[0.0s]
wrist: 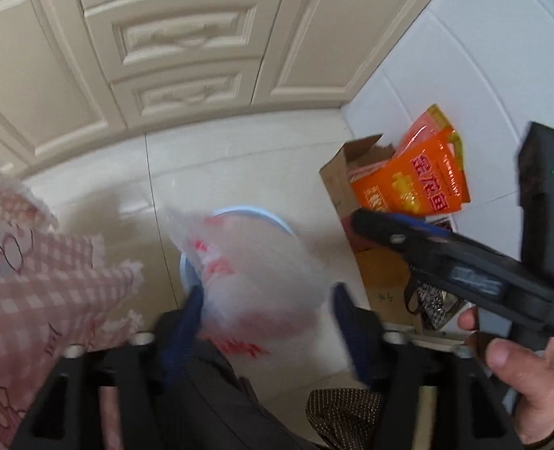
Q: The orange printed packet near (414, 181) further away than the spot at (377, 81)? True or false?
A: False.
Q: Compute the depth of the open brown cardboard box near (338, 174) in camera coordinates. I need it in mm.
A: 729 mm.
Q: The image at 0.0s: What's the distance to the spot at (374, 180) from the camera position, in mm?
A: 678 mm.
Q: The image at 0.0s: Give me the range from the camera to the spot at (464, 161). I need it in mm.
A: 514 mm.
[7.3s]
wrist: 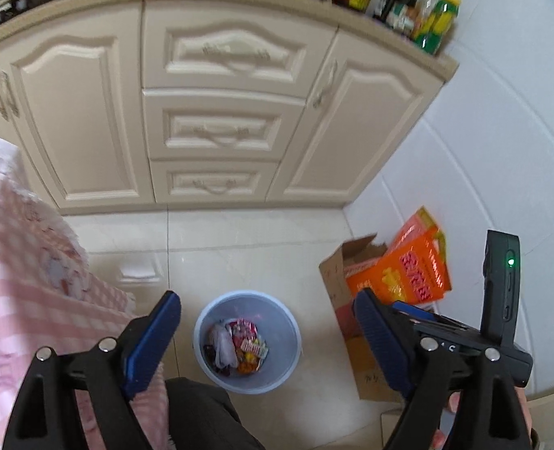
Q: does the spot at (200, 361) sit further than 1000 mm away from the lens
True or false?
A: False.
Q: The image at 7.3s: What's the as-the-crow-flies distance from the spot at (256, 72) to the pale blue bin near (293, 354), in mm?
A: 659 mm.
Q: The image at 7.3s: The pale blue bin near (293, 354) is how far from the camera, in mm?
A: 543 mm.
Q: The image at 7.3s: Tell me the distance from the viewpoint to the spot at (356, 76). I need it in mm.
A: 529 mm.
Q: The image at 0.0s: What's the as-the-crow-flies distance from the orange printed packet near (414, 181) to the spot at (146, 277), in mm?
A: 816 mm.
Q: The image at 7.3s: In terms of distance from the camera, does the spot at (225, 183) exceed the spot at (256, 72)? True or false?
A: True.
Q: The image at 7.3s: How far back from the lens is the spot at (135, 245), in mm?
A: 798 mm.
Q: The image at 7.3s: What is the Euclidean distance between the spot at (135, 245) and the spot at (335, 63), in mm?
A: 848 mm.
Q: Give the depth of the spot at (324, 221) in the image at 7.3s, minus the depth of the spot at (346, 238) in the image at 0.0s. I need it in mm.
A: 262 mm.
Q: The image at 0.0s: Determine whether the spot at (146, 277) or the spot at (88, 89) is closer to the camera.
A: The spot at (88, 89).
